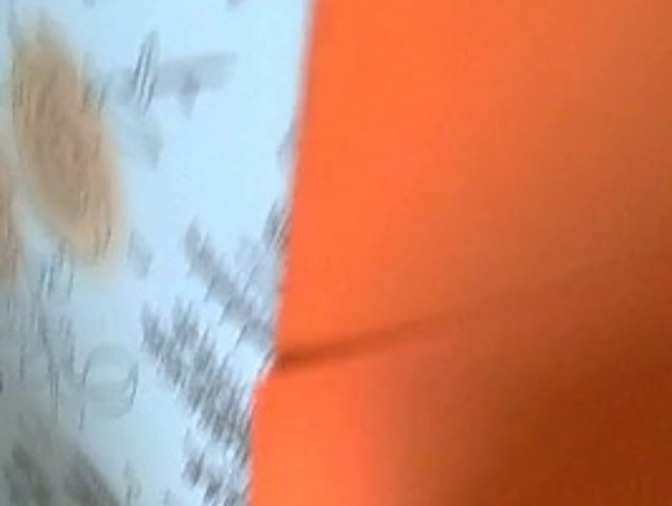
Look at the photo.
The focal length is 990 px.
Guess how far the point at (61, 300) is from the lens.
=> That's 14.0 cm.
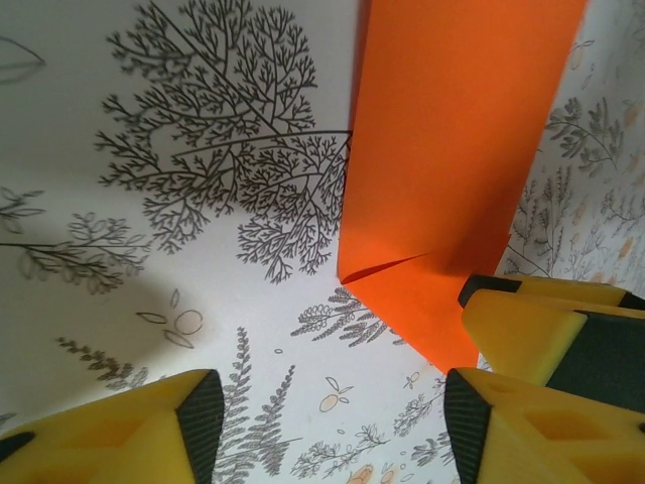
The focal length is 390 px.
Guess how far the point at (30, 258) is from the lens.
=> That's 7.6 cm.
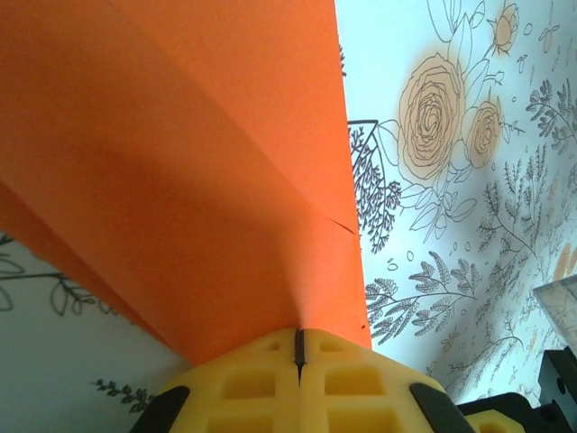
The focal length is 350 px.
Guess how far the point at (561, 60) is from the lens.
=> That's 17.7 cm.
